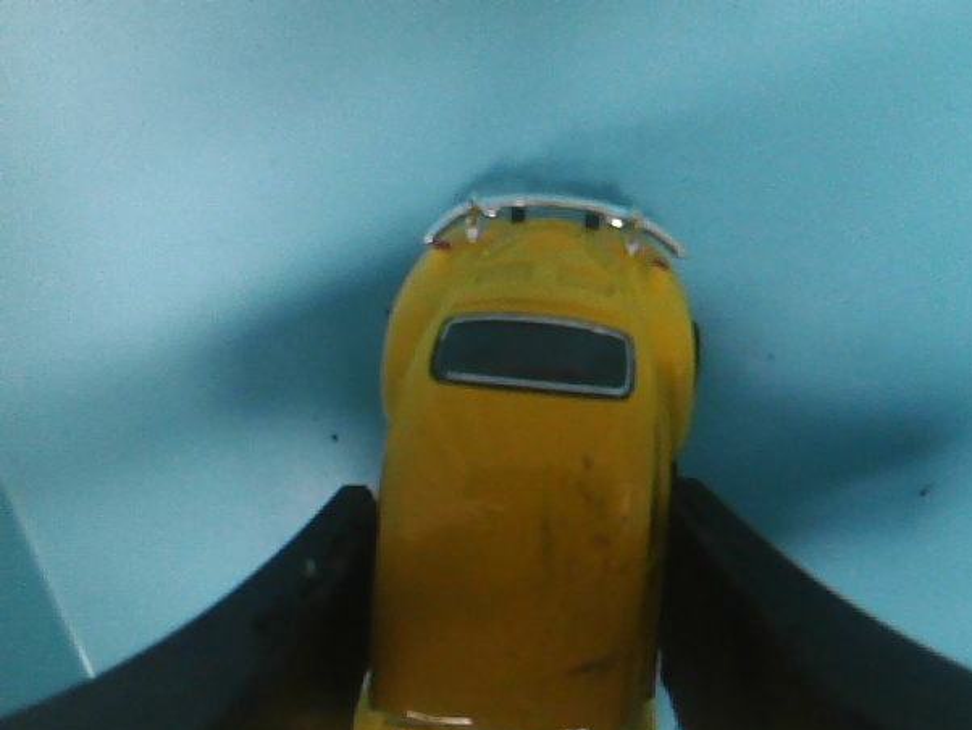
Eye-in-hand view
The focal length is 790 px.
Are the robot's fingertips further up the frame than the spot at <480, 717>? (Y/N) Y
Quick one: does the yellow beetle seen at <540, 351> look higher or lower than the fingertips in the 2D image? higher
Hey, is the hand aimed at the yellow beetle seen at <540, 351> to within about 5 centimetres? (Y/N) Y
